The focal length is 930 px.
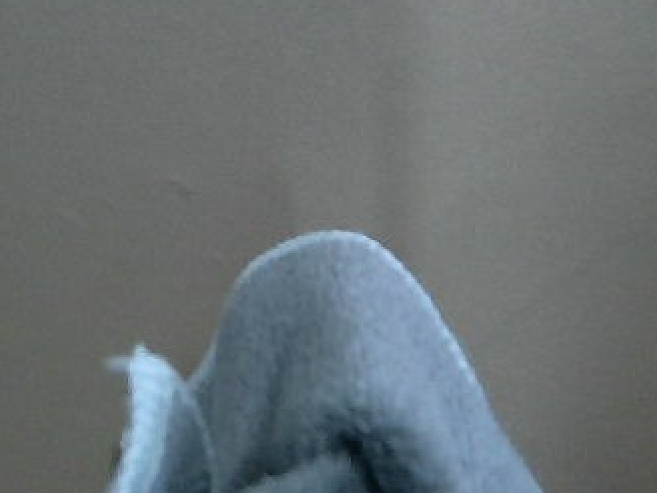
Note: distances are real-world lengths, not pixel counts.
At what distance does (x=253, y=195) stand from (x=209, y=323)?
0.036 metres

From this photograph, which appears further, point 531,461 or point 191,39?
point 531,461

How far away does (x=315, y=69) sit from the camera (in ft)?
0.803

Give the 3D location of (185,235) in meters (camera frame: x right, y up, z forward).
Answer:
(-0.038, 0.003, 0.245)

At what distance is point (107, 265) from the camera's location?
0.798 feet

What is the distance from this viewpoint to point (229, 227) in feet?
0.807

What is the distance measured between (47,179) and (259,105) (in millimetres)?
60

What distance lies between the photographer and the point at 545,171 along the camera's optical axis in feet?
0.834

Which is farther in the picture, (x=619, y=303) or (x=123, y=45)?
(x=619, y=303)

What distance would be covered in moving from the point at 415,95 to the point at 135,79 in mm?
74

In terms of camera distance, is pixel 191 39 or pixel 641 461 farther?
pixel 641 461

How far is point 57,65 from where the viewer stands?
0.777 ft

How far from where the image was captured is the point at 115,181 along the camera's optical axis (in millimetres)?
242

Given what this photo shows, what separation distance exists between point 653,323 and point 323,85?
0.109 m

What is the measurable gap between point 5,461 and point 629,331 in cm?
17.2

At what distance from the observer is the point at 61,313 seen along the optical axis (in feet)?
0.797

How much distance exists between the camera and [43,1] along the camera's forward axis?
235 millimetres

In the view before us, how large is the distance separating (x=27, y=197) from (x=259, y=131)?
6.4cm

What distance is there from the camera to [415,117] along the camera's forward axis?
0.249 metres

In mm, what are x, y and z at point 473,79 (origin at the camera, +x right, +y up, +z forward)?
(38, 44, 250)

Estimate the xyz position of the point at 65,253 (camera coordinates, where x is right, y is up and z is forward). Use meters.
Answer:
(-0.070, -0.002, 0.242)
